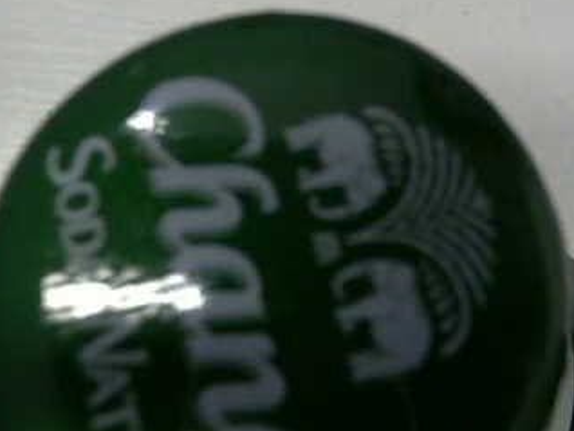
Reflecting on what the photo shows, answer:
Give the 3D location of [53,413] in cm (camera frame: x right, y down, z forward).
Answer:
(-2.2, 1.9, 7.3)

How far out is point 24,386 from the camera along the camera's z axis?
0.074 metres

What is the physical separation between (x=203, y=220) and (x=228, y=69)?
0.017 metres

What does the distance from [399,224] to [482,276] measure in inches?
0.46

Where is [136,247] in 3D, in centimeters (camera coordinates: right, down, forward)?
(-1.5, 0.3, 7.4)

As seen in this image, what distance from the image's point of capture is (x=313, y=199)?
74mm

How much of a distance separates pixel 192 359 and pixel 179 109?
0.026m

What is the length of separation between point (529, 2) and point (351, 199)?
0.222 m

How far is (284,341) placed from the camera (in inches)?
2.77

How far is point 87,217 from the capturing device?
7.5 cm

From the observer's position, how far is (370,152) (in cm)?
7.7

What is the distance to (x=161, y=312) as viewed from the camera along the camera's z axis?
72 mm

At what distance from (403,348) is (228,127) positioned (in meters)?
0.029

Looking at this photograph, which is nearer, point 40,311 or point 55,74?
point 40,311

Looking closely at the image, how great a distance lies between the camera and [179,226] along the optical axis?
7.4 cm

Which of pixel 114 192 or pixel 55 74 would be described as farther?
pixel 55 74

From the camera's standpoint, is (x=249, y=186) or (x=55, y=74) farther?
(x=55, y=74)

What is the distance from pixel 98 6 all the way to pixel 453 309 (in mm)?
221

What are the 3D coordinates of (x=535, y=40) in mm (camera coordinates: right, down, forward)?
(96, -67, 260)

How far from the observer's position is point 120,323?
7.3 centimetres

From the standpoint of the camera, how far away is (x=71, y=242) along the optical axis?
0.075 meters
